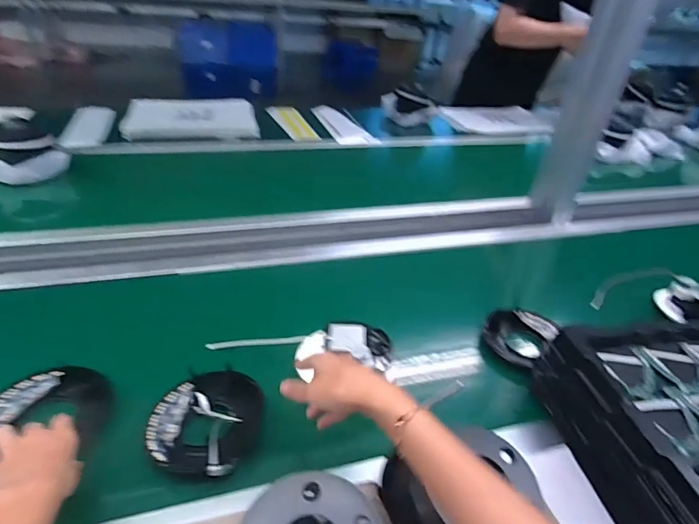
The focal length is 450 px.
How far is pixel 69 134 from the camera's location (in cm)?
123.8

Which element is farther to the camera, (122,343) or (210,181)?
(210,181)

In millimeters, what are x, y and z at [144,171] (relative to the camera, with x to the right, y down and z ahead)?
(-595, -263, 1296)

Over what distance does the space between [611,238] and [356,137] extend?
745mm

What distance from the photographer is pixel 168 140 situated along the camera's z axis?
1.29 meters

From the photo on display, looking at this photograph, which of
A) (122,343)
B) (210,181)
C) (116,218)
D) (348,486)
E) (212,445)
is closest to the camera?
(348,486)

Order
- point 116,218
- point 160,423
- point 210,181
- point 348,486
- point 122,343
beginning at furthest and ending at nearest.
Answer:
point 210,181 → point 116,218 → point 122,343 → point 160,423 → point 348,486

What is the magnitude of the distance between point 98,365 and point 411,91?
1255 mm

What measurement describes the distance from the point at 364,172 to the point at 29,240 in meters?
1.14

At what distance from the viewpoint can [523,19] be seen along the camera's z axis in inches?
56.23

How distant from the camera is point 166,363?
84.6 centimetres

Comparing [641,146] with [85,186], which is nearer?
[85,186]

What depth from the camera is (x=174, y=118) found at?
1.30 metres

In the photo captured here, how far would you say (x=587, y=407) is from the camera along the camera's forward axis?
0.49 metres

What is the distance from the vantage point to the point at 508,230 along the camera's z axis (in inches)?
40.48

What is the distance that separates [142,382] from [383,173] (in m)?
1.22

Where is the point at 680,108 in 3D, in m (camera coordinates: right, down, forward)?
(1.247, -0.576, 1.681)

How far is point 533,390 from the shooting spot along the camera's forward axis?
59.4 cm

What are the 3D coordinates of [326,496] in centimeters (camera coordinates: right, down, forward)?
(-2.0, 20.5, 39.1)

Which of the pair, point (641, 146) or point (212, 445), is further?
point (641, 146)

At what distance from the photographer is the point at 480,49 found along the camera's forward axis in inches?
68.86

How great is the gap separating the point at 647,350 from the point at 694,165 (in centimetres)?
138.5

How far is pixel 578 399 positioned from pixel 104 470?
0.75 m
